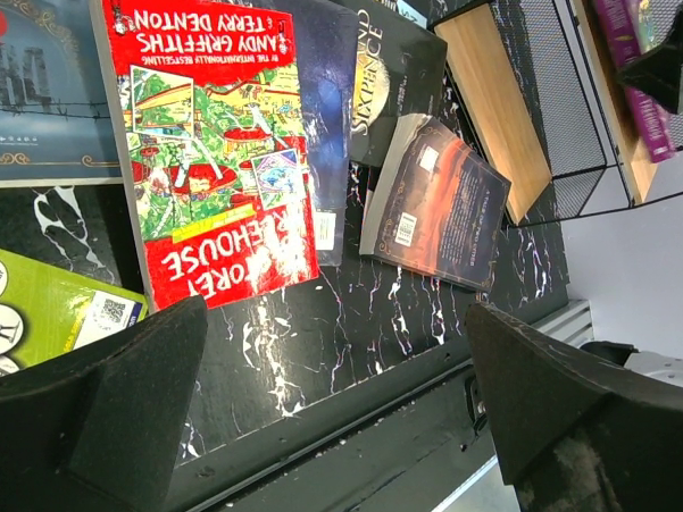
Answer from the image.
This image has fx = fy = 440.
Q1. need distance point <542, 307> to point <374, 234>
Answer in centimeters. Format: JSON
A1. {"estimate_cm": 41.2}

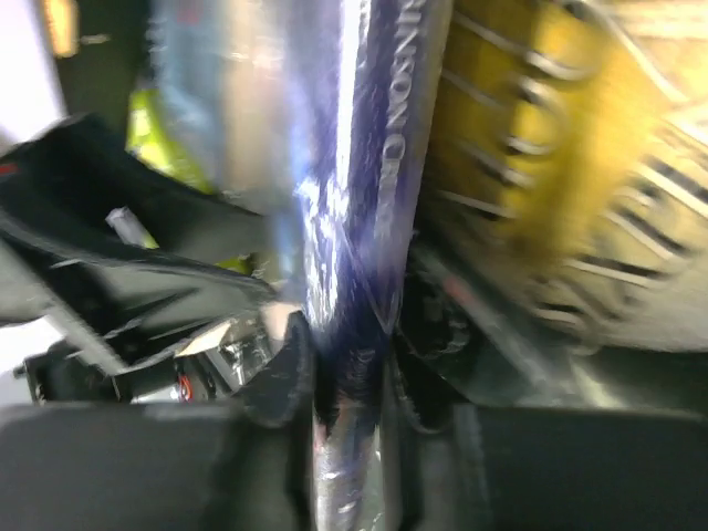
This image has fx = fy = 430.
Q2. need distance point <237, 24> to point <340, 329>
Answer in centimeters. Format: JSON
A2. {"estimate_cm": 18.7}

